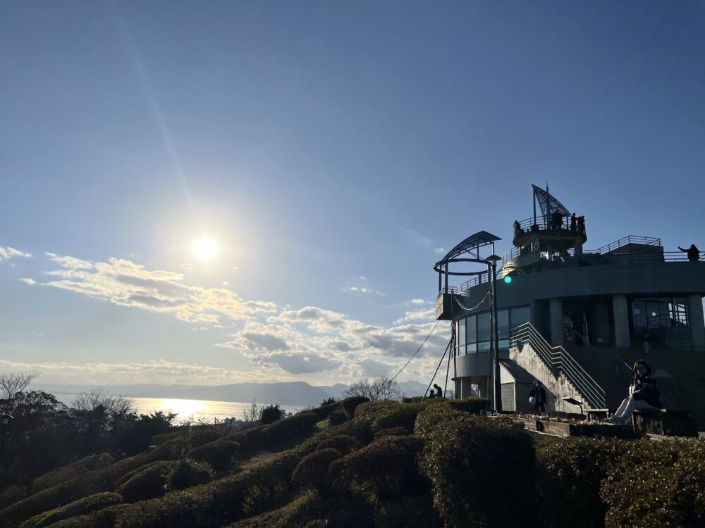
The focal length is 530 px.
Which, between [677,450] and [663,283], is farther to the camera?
[663,283]

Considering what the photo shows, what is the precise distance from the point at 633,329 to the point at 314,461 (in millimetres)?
21396

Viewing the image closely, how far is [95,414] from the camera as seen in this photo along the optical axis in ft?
119

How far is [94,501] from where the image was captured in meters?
19.0

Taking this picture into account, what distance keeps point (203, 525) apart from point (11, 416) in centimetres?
2585

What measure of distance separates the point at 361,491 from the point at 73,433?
29.3m

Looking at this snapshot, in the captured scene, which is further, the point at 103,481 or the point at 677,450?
the point at 103,481

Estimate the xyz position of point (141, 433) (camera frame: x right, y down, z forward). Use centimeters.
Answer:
(-1355, 1088, 3397)

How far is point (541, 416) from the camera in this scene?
1439cm

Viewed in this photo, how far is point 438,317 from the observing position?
3656 centimetres

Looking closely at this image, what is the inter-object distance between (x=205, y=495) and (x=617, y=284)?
2135cm

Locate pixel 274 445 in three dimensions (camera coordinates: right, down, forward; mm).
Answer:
(-4081, 9547, 27734)

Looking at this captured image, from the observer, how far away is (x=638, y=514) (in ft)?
20.0

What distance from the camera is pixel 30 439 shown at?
3297 cm

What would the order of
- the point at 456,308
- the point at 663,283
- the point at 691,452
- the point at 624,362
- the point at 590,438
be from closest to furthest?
the point at 691,452
the point at 590,438
the point at 624,362
the point at 663,283
the point at 456,308

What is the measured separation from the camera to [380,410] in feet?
66.9

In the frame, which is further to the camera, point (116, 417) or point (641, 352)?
point (116, 417)

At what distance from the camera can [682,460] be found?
6.09 metres

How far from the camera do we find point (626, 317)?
26641mm

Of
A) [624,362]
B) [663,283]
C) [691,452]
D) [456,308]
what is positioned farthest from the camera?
[456,308]

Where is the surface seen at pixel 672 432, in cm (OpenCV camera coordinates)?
(604, 318, 998)

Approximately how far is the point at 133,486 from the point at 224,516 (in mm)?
7063

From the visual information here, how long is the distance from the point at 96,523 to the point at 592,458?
594 inches
